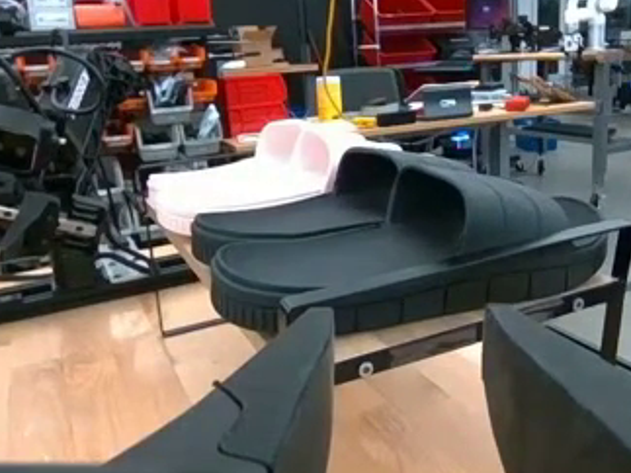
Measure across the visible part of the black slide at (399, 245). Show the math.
Actual size ~ 19.6 cm
Edge pixels: (212, 281), (590, 209)
Size in pixels = sqrt((590 - 212)**2 + (281 - 209)**2) = 385 px
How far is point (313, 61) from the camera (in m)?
5.161
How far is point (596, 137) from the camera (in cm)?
368.0
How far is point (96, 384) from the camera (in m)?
0.569
